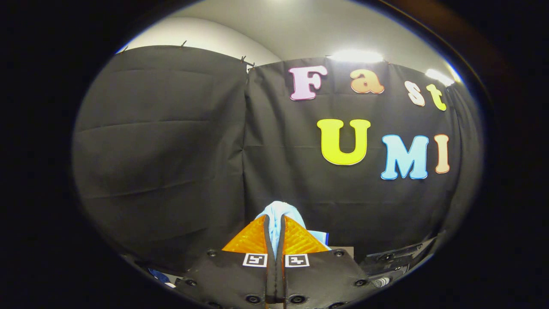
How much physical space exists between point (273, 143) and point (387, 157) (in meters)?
0.71

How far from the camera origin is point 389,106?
23.76 inches

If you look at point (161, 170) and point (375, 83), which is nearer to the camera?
point (161, 170)

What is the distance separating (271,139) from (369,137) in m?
0.60

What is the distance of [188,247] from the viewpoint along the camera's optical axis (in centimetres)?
60.2

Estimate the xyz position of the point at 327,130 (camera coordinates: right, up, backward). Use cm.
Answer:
(29.3, 20.5, -78.8)

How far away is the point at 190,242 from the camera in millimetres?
615

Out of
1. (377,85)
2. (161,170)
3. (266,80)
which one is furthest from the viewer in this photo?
(266,80)

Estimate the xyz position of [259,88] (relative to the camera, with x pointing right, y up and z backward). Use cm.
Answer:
(-13.2, 58.0, -86.1)

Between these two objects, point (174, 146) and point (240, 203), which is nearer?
point (174, 146)

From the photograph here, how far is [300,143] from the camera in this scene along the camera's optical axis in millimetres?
830

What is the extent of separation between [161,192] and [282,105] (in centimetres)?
90.8

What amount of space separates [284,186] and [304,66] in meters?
0.97

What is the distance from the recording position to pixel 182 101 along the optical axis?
1.853 feet

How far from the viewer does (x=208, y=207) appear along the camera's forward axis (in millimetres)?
709

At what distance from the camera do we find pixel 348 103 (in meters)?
0.72

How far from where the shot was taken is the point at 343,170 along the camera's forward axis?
2.520 ft
